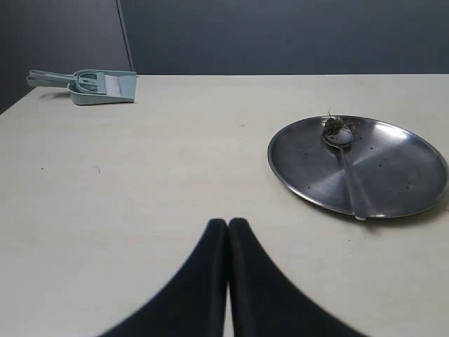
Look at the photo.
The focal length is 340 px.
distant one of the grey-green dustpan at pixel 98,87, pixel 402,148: The grey-green dustpan at pixel 98,87
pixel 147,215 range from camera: 14.6 in
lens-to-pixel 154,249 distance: 13.1 in
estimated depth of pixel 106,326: 10.7 in
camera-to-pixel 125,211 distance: 14.8 in
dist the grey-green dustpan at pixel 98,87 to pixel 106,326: 17.7 in
